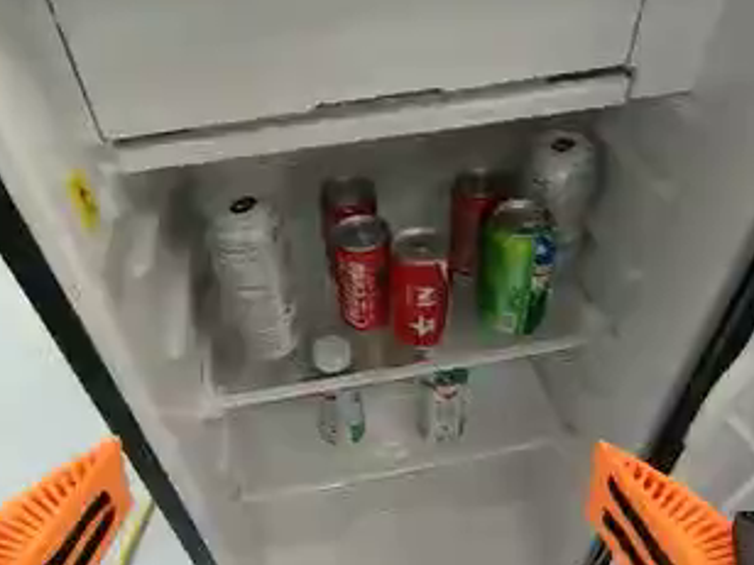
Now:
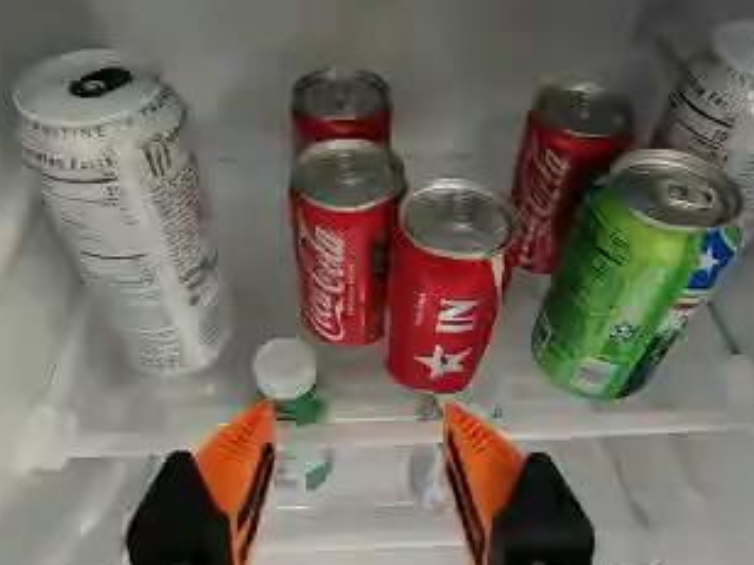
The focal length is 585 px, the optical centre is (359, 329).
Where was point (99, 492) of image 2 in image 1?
[224, 450]
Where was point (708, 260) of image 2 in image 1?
[542, 248]
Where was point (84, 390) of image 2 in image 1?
[221, 376]
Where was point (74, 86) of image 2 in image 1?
[232, 208]
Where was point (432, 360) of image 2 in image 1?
[418, 325]
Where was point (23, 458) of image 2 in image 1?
[201, 409]
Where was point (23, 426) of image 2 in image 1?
[198, 394]
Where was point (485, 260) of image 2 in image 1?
[437, 264]
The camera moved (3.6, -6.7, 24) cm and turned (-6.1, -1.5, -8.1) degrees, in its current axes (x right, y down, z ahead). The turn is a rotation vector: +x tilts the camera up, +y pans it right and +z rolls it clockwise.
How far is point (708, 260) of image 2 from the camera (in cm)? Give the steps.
In image 1: (542, 248)
Lens distortion: small
Without the rotation = (542, 248) rotated by (6.1, 1.5, 8.1) degrees = (577, 211)
Disparity in x = 577 − 708 = -131 px
Pixels from centre = 577 − 359 = 218 px
Depth = (focal length × move right − pixels from centre × move ahead) / disparity = (585 × 3.6 − 218 × 24) / (-131) = (2106 − 5232) / (-131) = -3126 / (-131) = 23.9 cm
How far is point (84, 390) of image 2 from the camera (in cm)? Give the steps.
In image 1: (221, 376)
Lens distortion: small
Without the rotation = (221, 376) rotated by (6.1, 1.5, 8.1) degrees = (236, 295)
Disparity in x = 236 − 84 = 152 px
Pixels from centre = 236 − 359 = -123 px
Depth = (focal length × move right − pixels from centre × move ahead) / disparity = (585 × 3.6 − (-123) × 24) / 152 = (2106 − (-2952)) / 152 = 5058 / 152 = 33.3 cm
